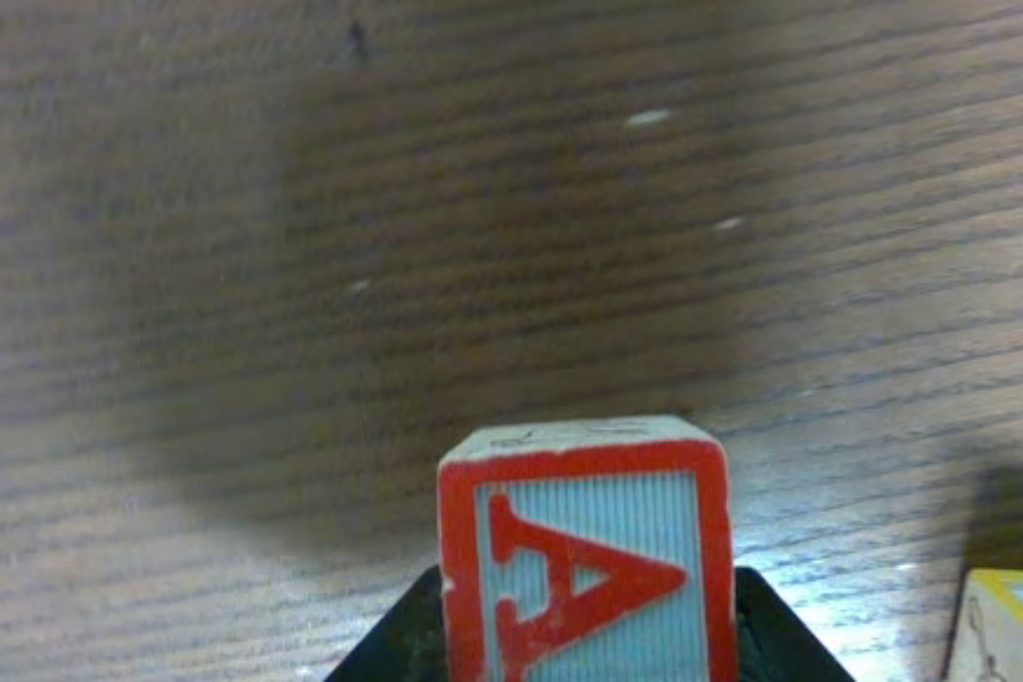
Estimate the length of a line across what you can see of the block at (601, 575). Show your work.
True size ≈ 2.9 cm
Endpoints: (444, 585), (729, 568)
Apparent size = √((729 - 444)² + (585 - 568)²) = 286 px
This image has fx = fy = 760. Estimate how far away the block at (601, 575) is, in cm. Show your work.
Depth = focal length × true size / apparent size = 760 × 2.9 / 286 = 7.7 cm
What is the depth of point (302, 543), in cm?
10.9
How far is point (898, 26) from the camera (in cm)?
10.0
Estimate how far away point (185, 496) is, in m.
0.107
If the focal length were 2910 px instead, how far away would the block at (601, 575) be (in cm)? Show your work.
Depth = focal length × true size / apparent size = 2910 × 2.9 / 286 = 29.5 cm
